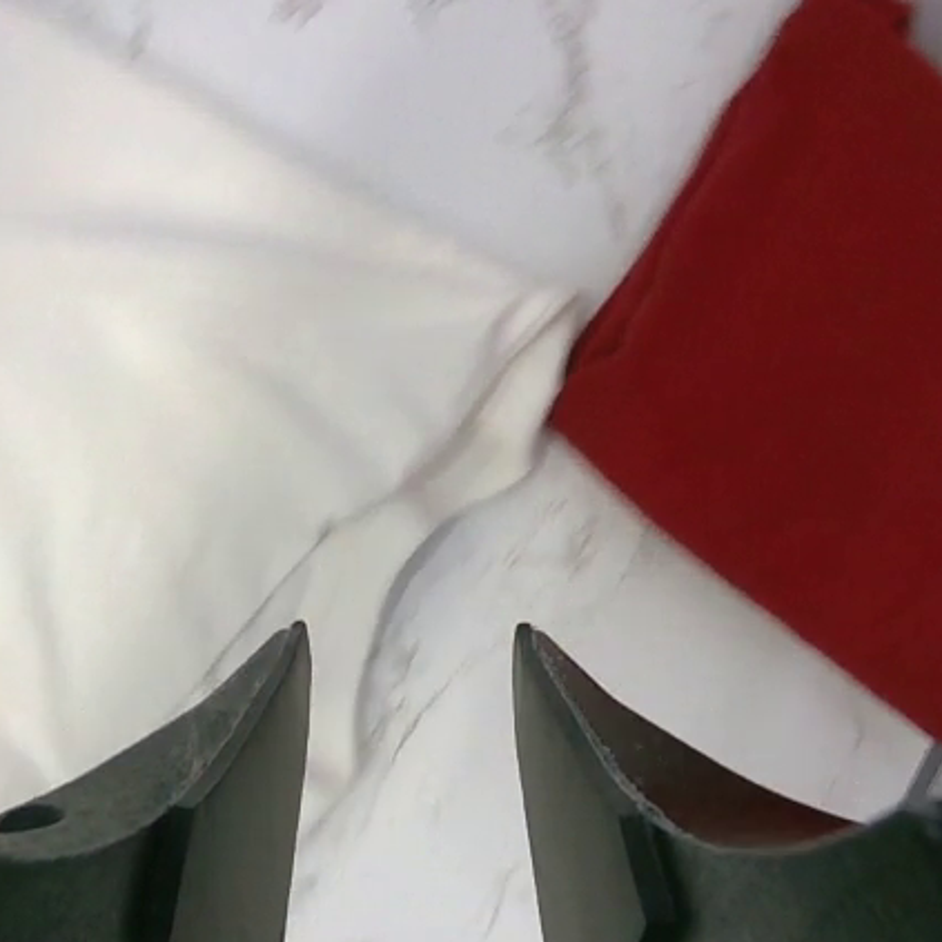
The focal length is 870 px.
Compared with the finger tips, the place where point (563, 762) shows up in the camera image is lower.
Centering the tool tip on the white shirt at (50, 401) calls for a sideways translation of 11.9 cm to the left.
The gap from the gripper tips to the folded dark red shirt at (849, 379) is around 24.6 cm.
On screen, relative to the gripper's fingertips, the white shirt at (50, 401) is higher.
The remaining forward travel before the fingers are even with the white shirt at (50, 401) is 13.9 cm.
